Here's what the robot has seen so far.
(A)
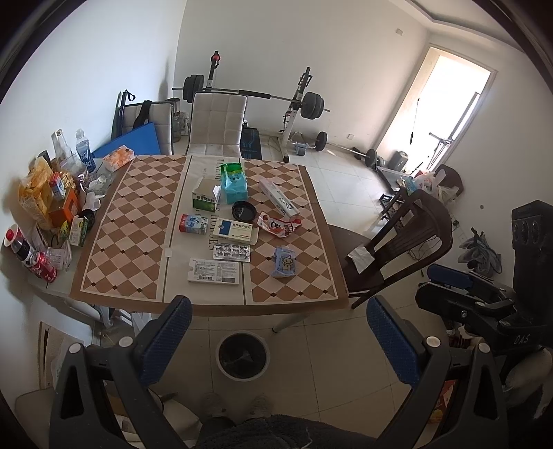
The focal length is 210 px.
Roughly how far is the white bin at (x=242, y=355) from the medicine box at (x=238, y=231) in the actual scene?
68.9cm
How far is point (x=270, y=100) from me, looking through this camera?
198.6cm
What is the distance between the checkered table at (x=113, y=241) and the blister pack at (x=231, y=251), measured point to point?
36.9cm
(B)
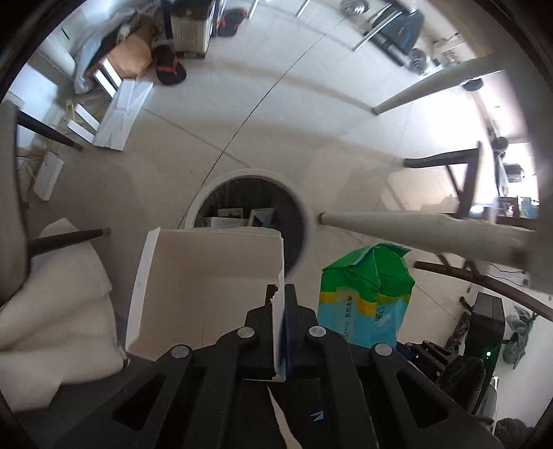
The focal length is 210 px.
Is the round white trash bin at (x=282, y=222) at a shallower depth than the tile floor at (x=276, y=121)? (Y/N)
Y
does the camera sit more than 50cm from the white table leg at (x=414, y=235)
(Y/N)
N
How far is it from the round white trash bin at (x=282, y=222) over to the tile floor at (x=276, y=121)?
37.4cm
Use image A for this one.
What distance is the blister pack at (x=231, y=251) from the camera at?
60.9cm
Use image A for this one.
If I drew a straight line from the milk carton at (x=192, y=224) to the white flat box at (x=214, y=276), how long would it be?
18.2cm
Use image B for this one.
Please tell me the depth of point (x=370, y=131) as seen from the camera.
76.7cm
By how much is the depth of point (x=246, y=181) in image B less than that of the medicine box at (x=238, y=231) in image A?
24.1cm
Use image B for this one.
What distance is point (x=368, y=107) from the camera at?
76.0cm
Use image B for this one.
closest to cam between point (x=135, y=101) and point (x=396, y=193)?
point (x=135, y=101)
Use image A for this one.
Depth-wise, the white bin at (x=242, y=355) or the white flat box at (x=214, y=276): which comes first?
the white flat box
